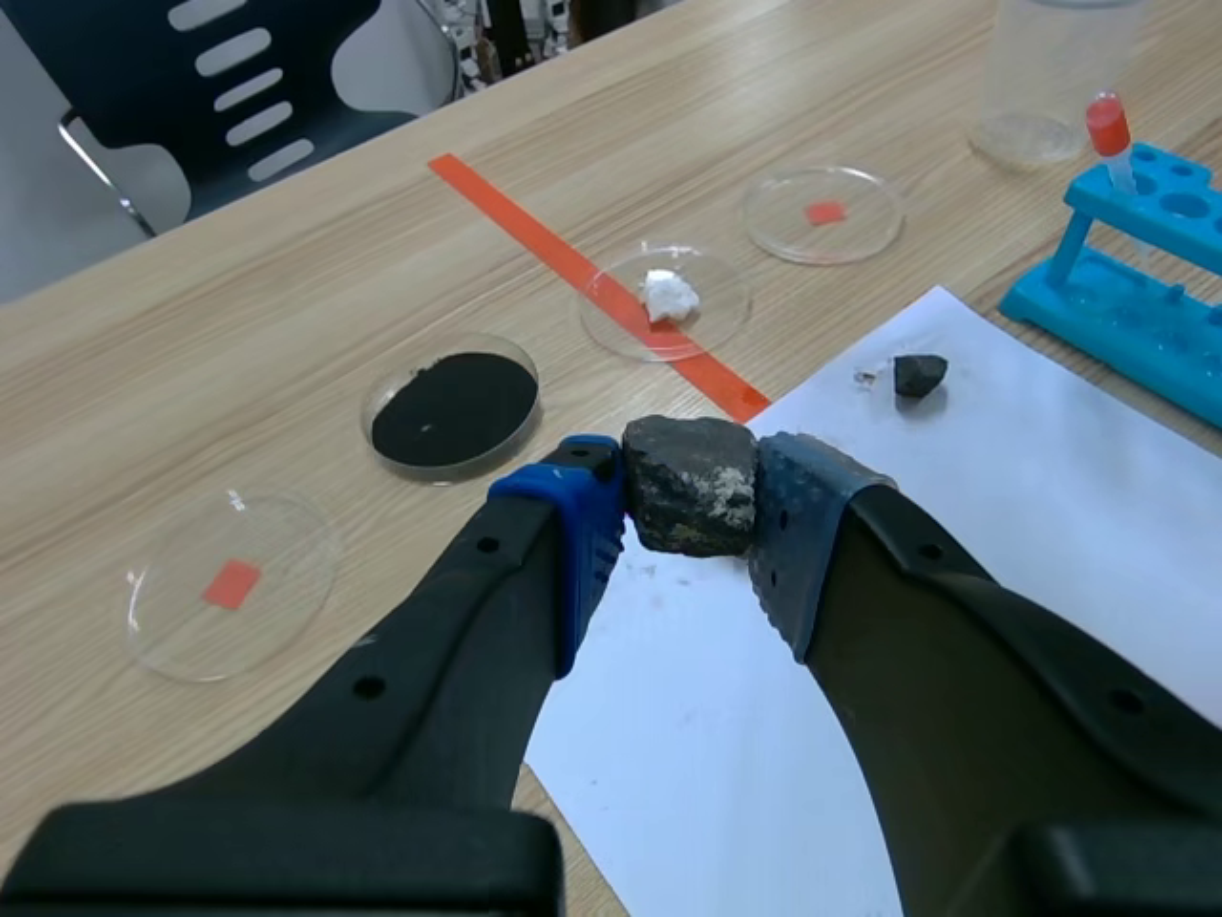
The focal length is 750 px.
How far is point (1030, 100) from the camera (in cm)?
42.3
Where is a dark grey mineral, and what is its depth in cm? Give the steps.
Location: (692, 480)
Edges: (690, 419), (690, 554)
Span in pixels = 554 - 419 = 135 px
Physical span ~ 2.6 cm
Depth = focal length * physical span / span in pixels = 750 * 2.6 / 135 = 14.4 cm
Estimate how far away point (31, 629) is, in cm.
32.0
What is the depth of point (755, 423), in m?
0.349
